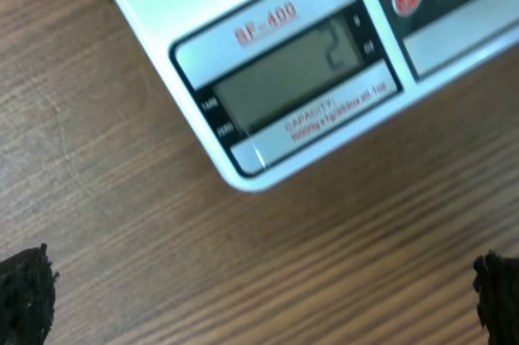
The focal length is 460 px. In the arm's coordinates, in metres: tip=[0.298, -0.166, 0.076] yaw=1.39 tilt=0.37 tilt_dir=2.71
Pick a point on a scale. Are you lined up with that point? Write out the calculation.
Scale: pixel (304, 58)
Spot straight below the gripper: (255, 190)
Offset right in the picture ≈ 0.016 m
Offset up in the picture ≈ 0.047 m
Picture right, in the arm's axes = (cos(yaw), sin(yaw)) = (cos(1.39), sin(1.39)) = (0.180, 0.984)
Picture up, in the arm's axes = (-sin(yaw), cos(yaw)) = (-0.984, 0.180)
Move = offset right × picture right + offset up × picture up = 0.016 × (0.180, 0.984) + 0.047 × (-0.984, 0.180) = (-0.043, 0.024) m
New position = tip + move = (0.298, -0.166) + (-0.043, 0.024) = (0.255, -0.142) m
Distance to move = √((-0.043)² + 0.024²) = 0.049 m
Lined up (within 0.02 m)? 0.049 ≥ 0.02, so no
